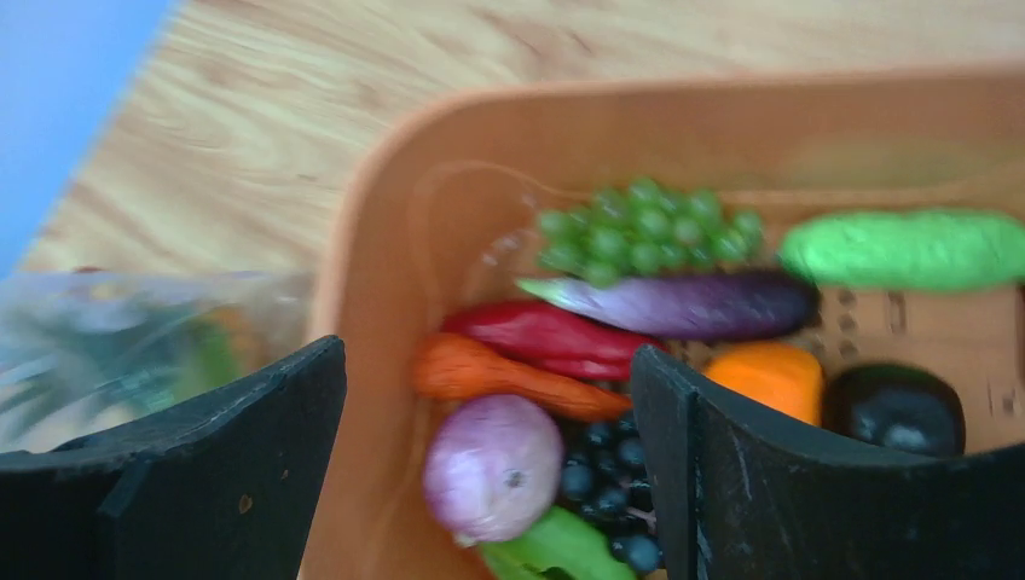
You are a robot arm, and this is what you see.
- Does nudging the purple eggplant on its left side, as the camera sees it, move it closer or farther, relative to the red pepper at (x=528, y=329)? Answer in JSON.
- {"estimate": "farther"}
- Suppose someone at the camera is told the purple eggplant is leftward of the red pepper at (x=528, y=329). Were they told the truth? Answer in JSON.
- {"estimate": "no"}
